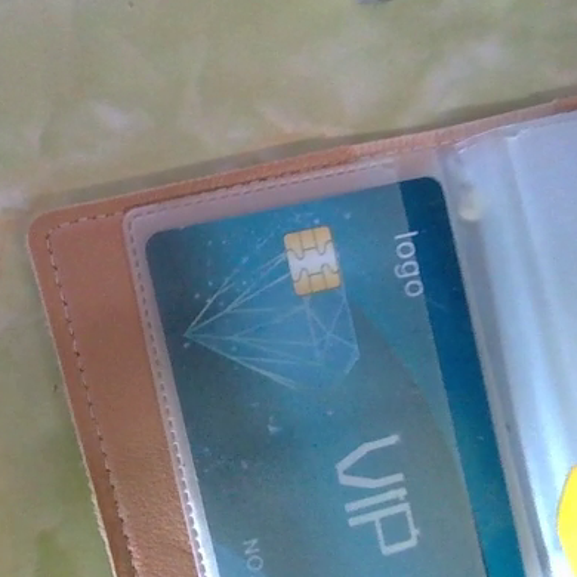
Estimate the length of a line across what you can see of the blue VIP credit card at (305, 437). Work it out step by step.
Real size ≈ 5.5 cm
Edge pixels: (187, 462), (485, 400)
Apparent size = sqrt((485 - 187)^2 + (462 - 400)^2) = 304 px
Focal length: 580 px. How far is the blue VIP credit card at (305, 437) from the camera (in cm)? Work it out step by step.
Distance = focal length * real size / apparent size = 580 * 5.5 / 304 = 10.5 cm
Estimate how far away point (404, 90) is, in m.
0.115
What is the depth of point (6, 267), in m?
0.102
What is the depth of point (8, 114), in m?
0.103
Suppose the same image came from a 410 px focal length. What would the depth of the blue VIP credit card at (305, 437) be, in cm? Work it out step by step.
Distance = focal length * real size / apparent size = 410 * 5.5 / 304 = 7.4 cm
